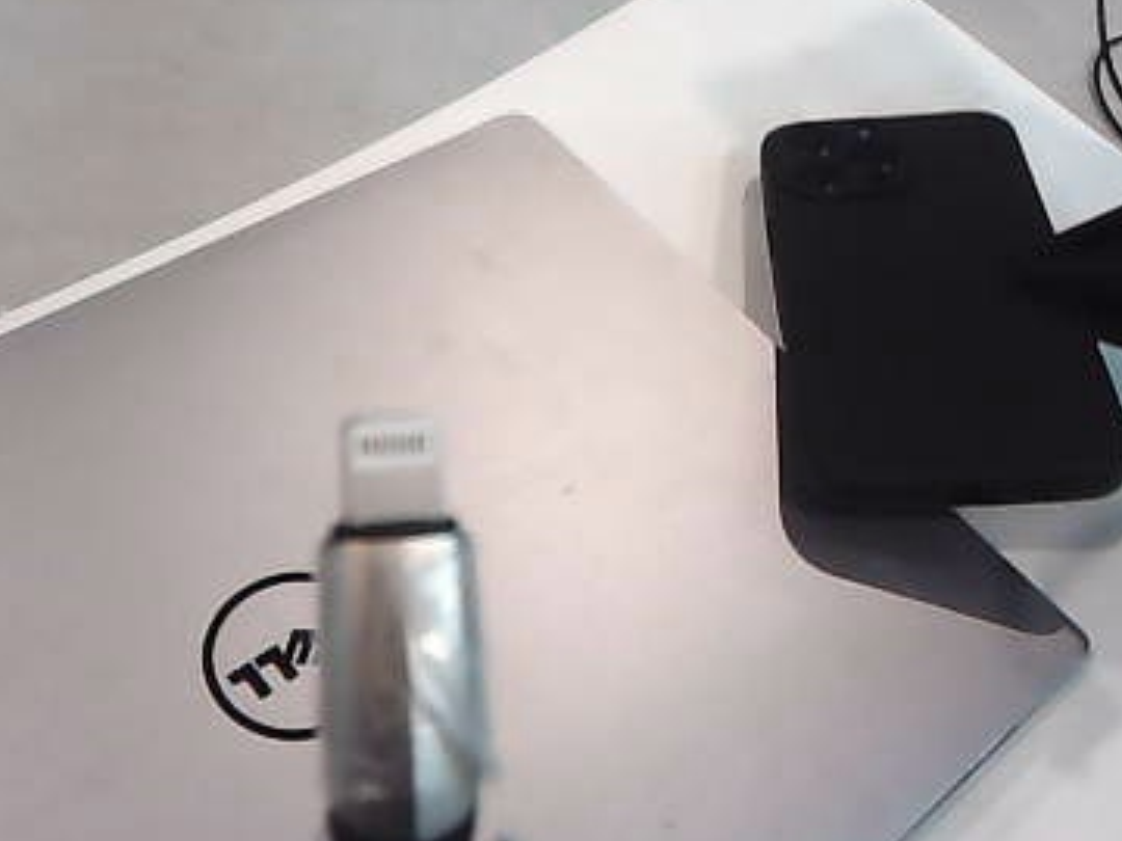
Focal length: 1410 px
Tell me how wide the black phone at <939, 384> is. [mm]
Around 81 mm.

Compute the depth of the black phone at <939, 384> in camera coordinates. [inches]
Around 15.0 in.

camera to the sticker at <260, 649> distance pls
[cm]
Around 31.3 cm.

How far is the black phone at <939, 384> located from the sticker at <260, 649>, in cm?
Around 19.0 cm.

